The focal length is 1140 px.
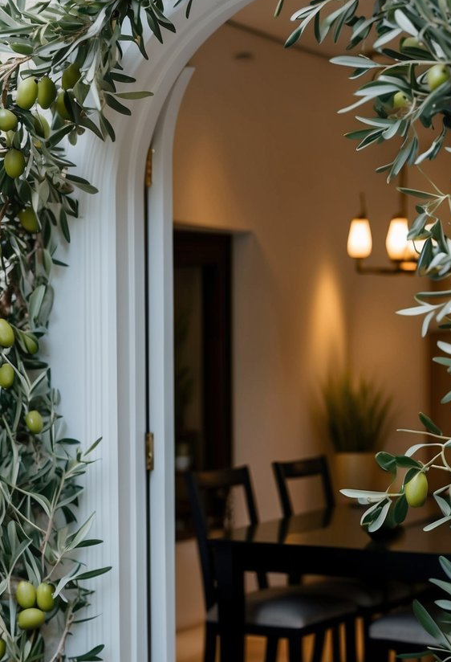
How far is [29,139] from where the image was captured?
9.39ft

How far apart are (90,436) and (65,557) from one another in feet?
1.08

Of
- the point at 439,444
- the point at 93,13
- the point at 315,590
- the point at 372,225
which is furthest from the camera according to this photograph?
the point at 372,225

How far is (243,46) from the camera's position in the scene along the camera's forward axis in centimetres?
677

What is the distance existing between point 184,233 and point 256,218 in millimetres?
576

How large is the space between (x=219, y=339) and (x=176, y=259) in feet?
1.94

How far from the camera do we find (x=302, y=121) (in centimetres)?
742

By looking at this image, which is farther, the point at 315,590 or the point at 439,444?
the point at 315,590

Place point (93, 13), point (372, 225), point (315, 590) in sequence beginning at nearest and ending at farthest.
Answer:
point (93, 13) < point (315, 590) < point (372, 225)

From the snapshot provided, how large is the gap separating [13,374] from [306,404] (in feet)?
15.5

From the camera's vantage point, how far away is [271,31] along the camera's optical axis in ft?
22.6

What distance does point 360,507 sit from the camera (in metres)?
5.36

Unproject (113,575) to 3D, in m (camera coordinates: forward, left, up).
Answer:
(2.98, 0.29, -0.64)

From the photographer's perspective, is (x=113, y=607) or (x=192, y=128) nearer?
(x=113, y=607)

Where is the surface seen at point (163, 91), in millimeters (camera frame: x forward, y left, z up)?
(3035, 164, 633)

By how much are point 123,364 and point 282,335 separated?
427cm

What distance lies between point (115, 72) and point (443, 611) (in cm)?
276

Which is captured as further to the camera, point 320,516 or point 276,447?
point 276,447

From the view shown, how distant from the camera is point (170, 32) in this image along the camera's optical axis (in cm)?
291

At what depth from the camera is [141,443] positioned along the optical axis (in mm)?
3078

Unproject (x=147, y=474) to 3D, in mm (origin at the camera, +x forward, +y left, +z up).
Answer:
(3120, 214, -392)

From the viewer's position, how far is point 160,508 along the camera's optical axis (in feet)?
10.2

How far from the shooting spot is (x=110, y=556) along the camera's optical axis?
2980mm
